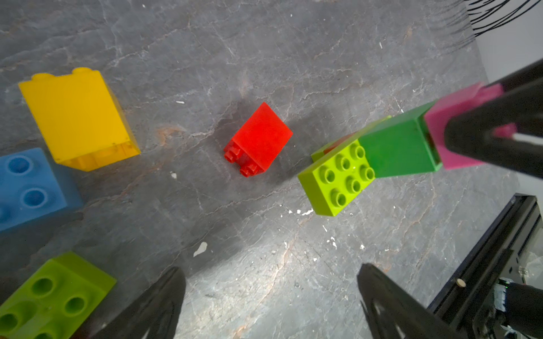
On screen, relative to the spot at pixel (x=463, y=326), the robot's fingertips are higher.
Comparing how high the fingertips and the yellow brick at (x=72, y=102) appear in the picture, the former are lower.
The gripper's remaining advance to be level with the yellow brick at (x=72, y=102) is 1.4 in.
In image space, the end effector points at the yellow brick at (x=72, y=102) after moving up.
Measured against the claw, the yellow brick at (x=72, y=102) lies left.
